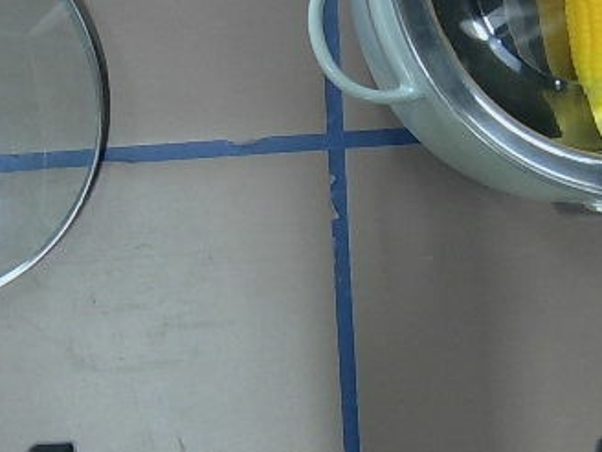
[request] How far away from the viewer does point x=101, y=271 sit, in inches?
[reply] 19.9 inches
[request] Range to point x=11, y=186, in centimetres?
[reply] 49.7 centimetres
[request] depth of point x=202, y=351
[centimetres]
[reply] 51.2 centimetres
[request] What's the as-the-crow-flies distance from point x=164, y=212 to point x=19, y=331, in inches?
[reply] 4.5 inches
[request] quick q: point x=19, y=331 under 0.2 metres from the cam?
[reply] no
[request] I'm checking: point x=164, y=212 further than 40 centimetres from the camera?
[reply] yes
